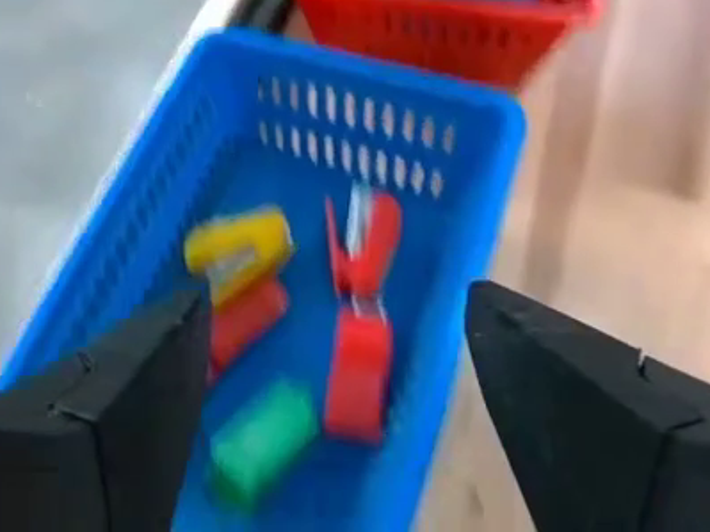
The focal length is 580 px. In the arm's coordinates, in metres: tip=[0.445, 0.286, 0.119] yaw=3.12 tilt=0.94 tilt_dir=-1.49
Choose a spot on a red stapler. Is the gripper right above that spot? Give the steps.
Red stapler: at (362, 319)
Spot straight below the gripper: (359, 417)
Gap right in the picture ≈ 0.003 m
Gap up in the picture ≈ 0.028 m
Picture right, in the arm's axes = (cos(yaw), sin(yaw)) = (cos(3.12), sin(3.12)) = (-1.000, 0.022)
Picture up, in the arm's axes = (-sin(yaw), cos(yaw)) = (-0.022, -1.000)
Move = gap right × picture right + gap up × picture up = 0.003 × (-1.000, 0.022) + 0.028 × (-0.022, -1.000) = (-0.004, -0.028) m
Goal = tip + move = (0.445, 0.286) + (-0.004, -0.028) = (0.441, 0.258) m
Length of the move = √((-0.004)² + (-0.028)²) = 0.028 m
Lined up (within 0.02 m)? 0.028 ≥ 0.02, so no
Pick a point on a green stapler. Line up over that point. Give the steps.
Green stapler: at (264, 438)
Spot straight below the gripper: (359, 417)
Gap right in the picture ≈ -0.028 m
Gap up in the picture ≈ -0.006 m
Picture right, in the arm's axes = (cos(yaw), sin(yaw)) = (cos(3.12), sin(3.12)) = (-1.000, 0.022)
Picture up, in the arm's axes = (-sin(yaw), cos(yaw)) = (-0.022, -1.000)
Move = gap right × picture right + gap up × picture up = -0.028 × (-1.000, 0.022) + (-0.006) × (-0.022, -1.000) = (0.028, 0.005) m
Goal = tip + move = (0.445, 0.286) + (0.028, 0.005) = (0.473, 0.291) m
Length of the move = √(0.028² + 0.005²) = 0.028 m
Lined up before moving (within 0.02 m)? 0.028 ≥ 0.02, so no
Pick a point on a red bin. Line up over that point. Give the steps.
Red bin: at (431, 24)
Spot straight below the gripper: (359, 417)
Gap right in the picture ≈ 0.036 m
Gap up in the picture ≈ 0.127 m
Picture right, in the arm's axes = (cos(yaw), sin(yaw)) = (cos(3.12), sin(3.12)) = (-1.000, 0.022)
Picture up, in the arm's axes = (-sin(yaw), cos(yaw)) = (-0.022, -1.000)
Move = gap right × picture right + gap up × picture up = 0.036 × (-1.000, 0.022) + 0.127 × (-0.022, -1.000) = (-0.039, -0.126) m
Goal = tip + move = (0.445, 0.286) + (-0.039, -0.126) = (0.406, 0.160) m
Length of the move = √((-0.039)² + (-0.126)²) = 0.132 m
Lined up before moving (within 0.02 m)? 0.132 ≥ 0.02, so no
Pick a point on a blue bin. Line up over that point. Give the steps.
Blue bin: at (465, 104)
Spot straight below the gripper: (359, 417)
Gap right in the picture ≈ 0.039 m
Gap up in the picture ≈ 0.080 m
Picture right, in the arm's axes = (cos(yaw), sin(yaw)) = (cos(3.12), sin(3.12)) = (-1.000, 0.022)
Picture up, in the arm's axes = (-sin(yaw), cos(yaw)) = (-0.022, -1.000)
Move = gap right × picture right + gap up × picture up = 0.039 × (-1.000, 0.022) + 0.080 × (-0.022, -1.000) = (-0.041, -0.079) m
Goal = tip + move = (0.445, 0.286) + (-0.041, -0.079) = (0.404, 0.207) m
Length of the move = √((-0.041)² + (-0.079)²) = 0.089 m
Lined up before moving (within 0.02 m)? 0.089 ≥ 0.02, so no
